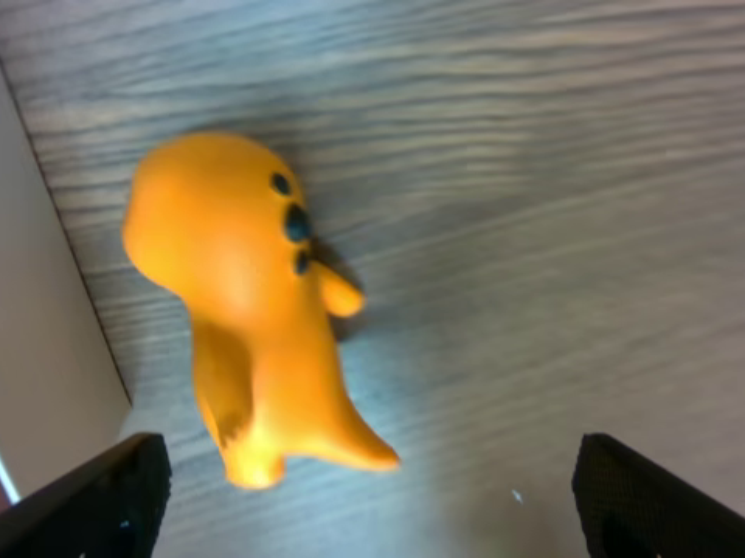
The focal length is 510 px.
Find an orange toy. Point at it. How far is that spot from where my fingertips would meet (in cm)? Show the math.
Where the fingertips would meet: pixel (362, 461), depth ~ 9.5 cm
Orange toy: pixel (218, 231), depth ~ 16.3 cm
Ahead = object depth - fingertip depth = 16.3 - 9.5 = 6.8 cm
Right of the fingertips ~ -4.7 cm
Down from the fingertips ~ -4.9 cm
Straight-line distance = sqrt(ahead**2 + right**2 + down**2) = sqrt(6.8**2 + (-4.7)**2 + (-4.9)**2) = 9.6 cm
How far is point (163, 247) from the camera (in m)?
0.167
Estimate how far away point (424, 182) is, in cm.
22.8
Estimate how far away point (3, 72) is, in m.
0.191
